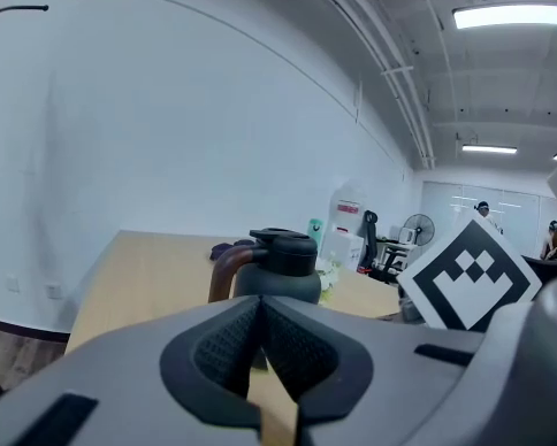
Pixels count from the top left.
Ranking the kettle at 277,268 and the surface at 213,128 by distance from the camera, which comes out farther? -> In terms of distance to the camera, between the kettle at 277,268 and the surface at 213,128 the larger belongs to the surface at 213,128.
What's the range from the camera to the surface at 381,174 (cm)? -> Relative to the camera, the surface at 381,174 sits at a depth of 256 cm.
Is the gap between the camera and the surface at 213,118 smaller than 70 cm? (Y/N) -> N
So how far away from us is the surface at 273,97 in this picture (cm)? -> Relative to the camera, the surface at 273,97 sits at a depth of 111 cm.
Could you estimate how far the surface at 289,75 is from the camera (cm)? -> Along the camera's viewing axis, the surface at 289,75 is 116 cm out.
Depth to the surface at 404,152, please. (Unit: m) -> From the lens, the surface at 404,152 is about 3.32 m away.
